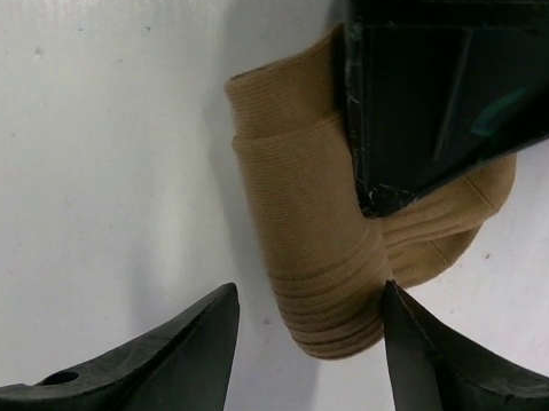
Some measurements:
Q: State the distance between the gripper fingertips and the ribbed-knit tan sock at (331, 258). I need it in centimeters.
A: 1.7 centimeters
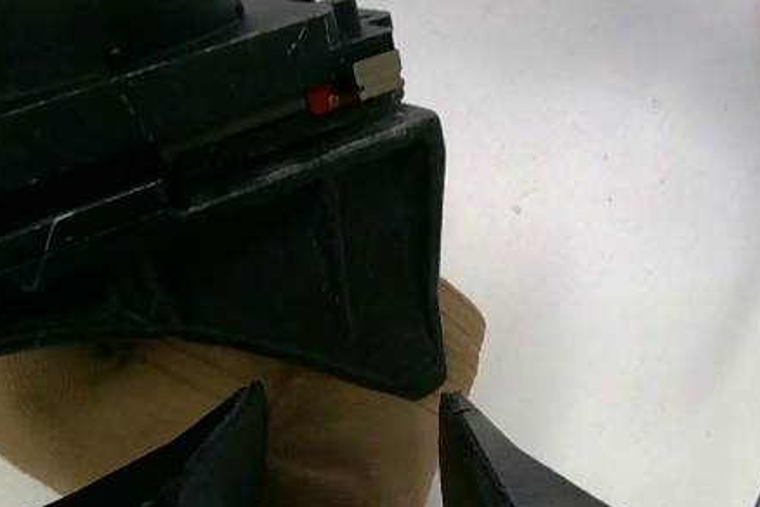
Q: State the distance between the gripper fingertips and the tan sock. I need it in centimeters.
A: 6.8 centimeters
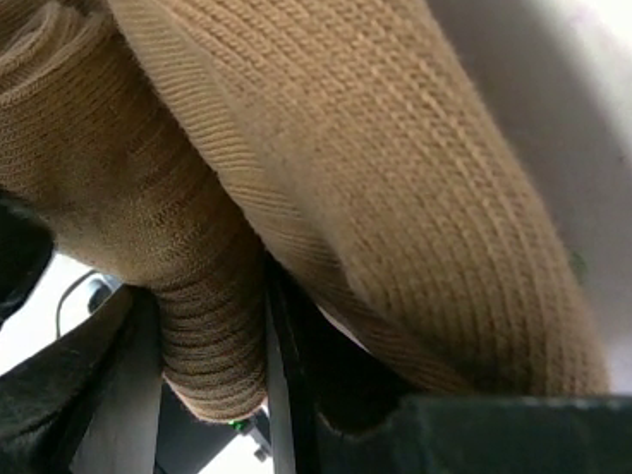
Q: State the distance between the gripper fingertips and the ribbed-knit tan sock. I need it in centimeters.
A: 7.8 centimeters
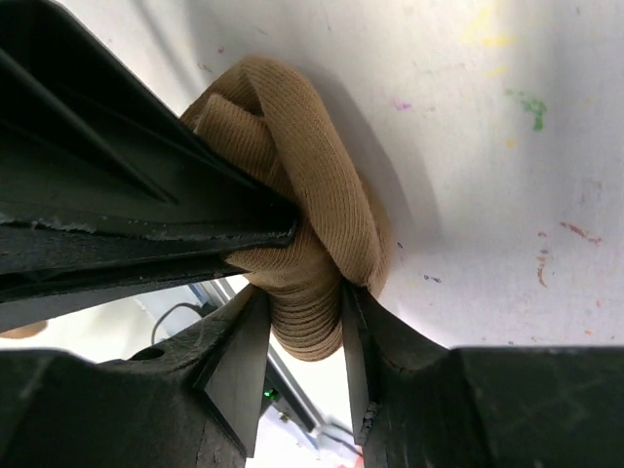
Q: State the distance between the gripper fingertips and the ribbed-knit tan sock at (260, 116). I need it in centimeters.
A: 6.7 centimeters
